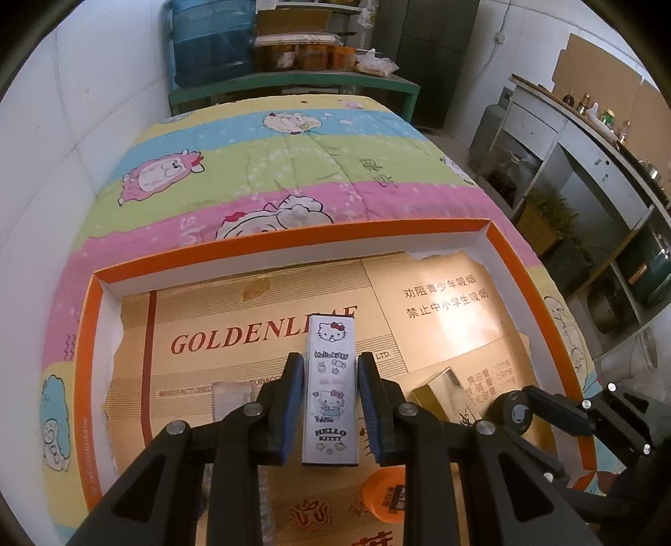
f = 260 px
| distance the shallow orange-rimmed tray at (344, 229) to the green shelf at (293, 77) | 72 cm |
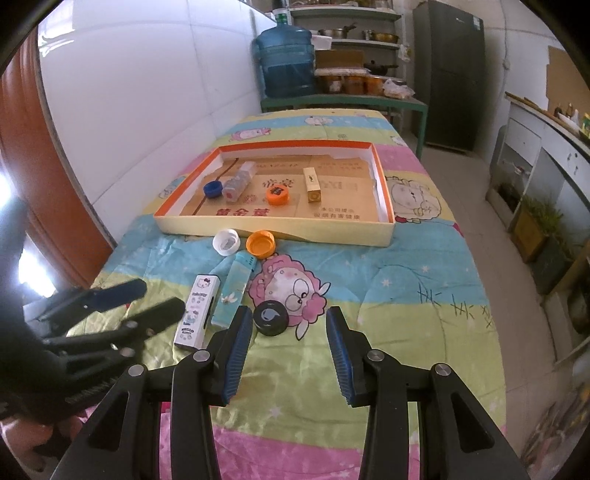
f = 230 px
| distance the white Hello Kitty box at (197, 312) to the teal slim box at (234, 286) | 4 cm |
